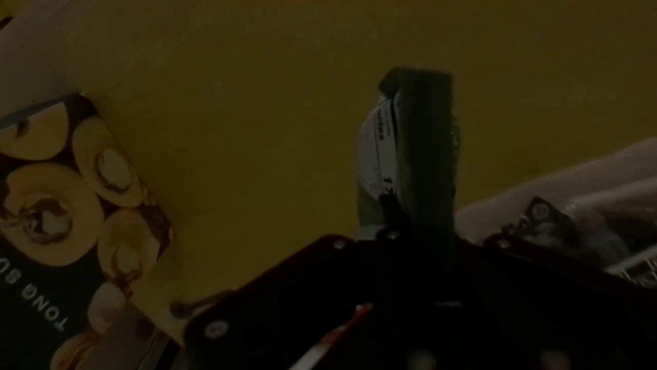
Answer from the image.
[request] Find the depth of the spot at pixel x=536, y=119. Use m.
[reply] about 0.357 m
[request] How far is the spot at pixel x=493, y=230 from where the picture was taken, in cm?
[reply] about 41.7 cm
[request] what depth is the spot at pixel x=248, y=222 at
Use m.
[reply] about 0.491 m
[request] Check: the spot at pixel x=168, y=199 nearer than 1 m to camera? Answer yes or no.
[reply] yes
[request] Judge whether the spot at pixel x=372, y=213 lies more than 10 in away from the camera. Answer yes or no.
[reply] no
